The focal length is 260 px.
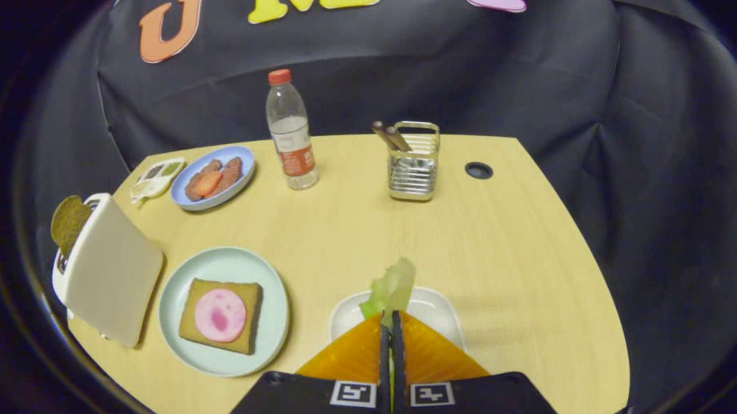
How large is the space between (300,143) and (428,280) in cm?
29.9

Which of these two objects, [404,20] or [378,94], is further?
[378,94]

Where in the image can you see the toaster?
(109, 278)

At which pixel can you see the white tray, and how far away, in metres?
(437, 310), 0.263 metres

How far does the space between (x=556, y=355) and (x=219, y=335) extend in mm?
385

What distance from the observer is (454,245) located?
34.1 centimetres

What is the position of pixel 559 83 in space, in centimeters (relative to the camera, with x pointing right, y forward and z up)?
(52.1, 48.6, 40.0)

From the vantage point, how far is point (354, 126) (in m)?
0.697

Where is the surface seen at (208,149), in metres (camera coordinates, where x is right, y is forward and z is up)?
(-0.464, 0.616, 0.183)

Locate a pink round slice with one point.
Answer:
[220, 315]

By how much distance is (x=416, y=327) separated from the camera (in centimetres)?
11.6

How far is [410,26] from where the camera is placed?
47.2 cm

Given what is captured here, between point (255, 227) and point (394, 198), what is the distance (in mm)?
238

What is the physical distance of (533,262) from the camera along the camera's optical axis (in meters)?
0.298

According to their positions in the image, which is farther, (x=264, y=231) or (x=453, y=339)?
(x=264, y=231)

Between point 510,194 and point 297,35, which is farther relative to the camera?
point 297,35

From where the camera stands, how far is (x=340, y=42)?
0.522 metres

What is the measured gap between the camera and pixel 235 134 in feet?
2.347

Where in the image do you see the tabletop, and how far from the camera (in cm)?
[503,229], 35.3 cm

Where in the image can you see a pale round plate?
(186, 293)

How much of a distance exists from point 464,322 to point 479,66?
2.195 ft

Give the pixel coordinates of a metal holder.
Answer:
(413, 162)

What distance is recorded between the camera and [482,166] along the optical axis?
46.9 centimetres
